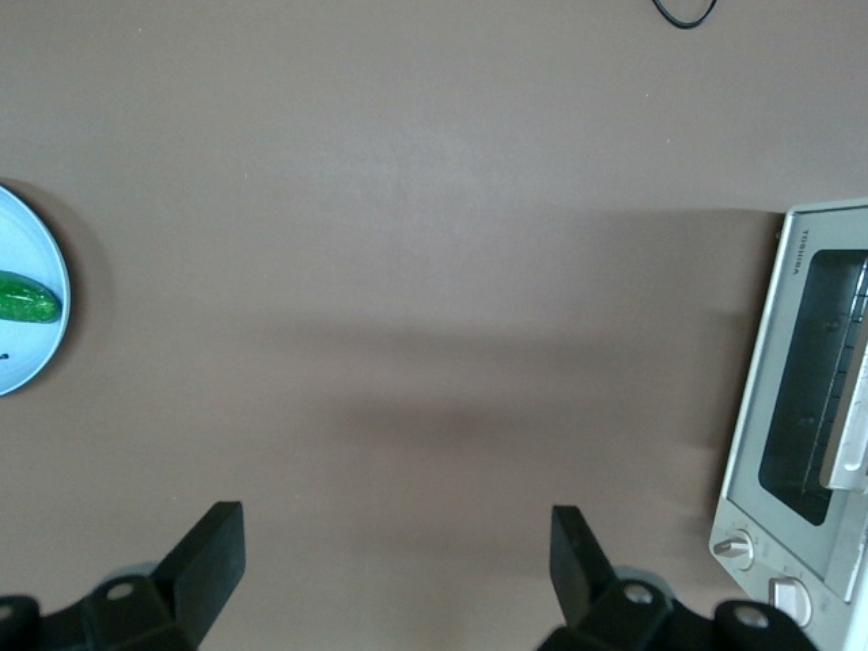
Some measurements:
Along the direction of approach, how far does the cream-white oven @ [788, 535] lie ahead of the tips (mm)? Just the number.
273
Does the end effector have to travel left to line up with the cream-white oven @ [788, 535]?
no
